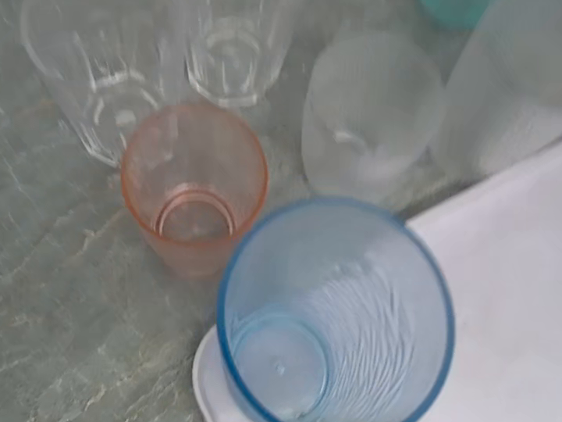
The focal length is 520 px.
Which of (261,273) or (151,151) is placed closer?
(261,273)

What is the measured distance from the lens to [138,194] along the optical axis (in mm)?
268

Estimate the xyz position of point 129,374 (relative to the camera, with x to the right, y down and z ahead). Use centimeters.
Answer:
(-9.1, 9.2, 29.6)

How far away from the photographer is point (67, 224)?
1.066 feet

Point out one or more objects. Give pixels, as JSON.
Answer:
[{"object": "blue glass", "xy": [338, 327]}]

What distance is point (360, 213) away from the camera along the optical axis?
0.196m

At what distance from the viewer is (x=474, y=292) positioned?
0.344m

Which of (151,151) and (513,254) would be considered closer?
(151,151)

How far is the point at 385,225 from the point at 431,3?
278 mm

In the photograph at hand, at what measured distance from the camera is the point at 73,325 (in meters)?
0.302

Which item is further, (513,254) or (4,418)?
(513,254)

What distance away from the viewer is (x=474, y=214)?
36.5 centimetres

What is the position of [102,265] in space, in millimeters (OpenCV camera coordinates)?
(-112, 33, 318)

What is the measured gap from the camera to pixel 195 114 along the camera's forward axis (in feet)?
0.912

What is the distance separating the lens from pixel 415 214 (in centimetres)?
36.4

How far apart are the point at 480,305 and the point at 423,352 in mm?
163

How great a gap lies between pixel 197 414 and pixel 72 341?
0.281 ft

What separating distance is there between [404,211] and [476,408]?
12.5 cm
